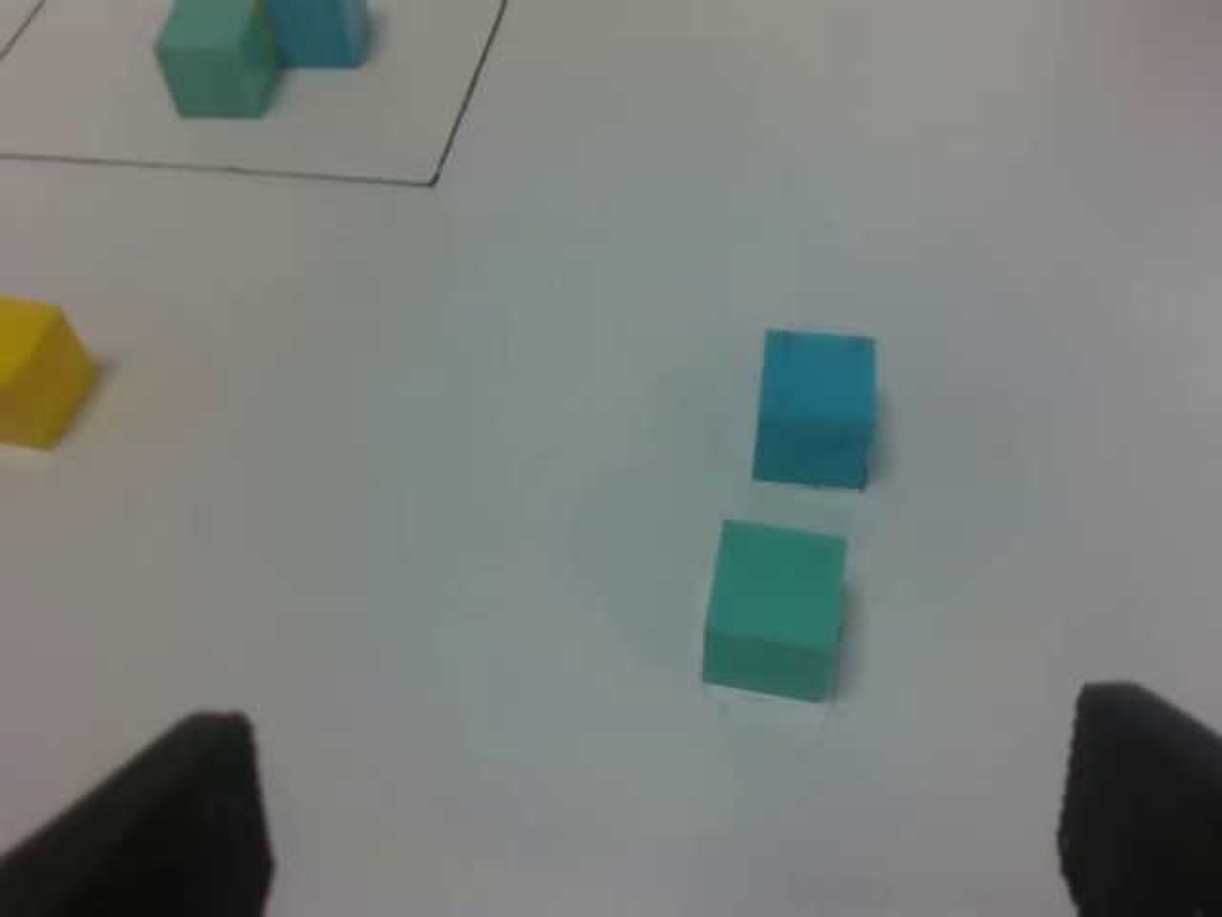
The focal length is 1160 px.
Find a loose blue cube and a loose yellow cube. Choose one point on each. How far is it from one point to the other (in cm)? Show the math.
Loose blue cube: at (818, 404), depth ~ 40.5 cm
Loose yellow cube: at (37, 373), depth ~ 43.8 cm
Difference across the image ~ 28.7 cm
Depth difference = 43.8 - 40.5 = 3.3 cm
Distance = sqrt(difference across the image**2 + depth difference**2) = sqrt(28.7**2 + 3.3**2) = 28.9 cm
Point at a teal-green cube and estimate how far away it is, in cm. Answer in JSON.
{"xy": [776, 608], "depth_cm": 35.9}
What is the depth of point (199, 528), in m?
0.42
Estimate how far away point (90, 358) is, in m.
0.48
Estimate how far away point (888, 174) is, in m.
0.54
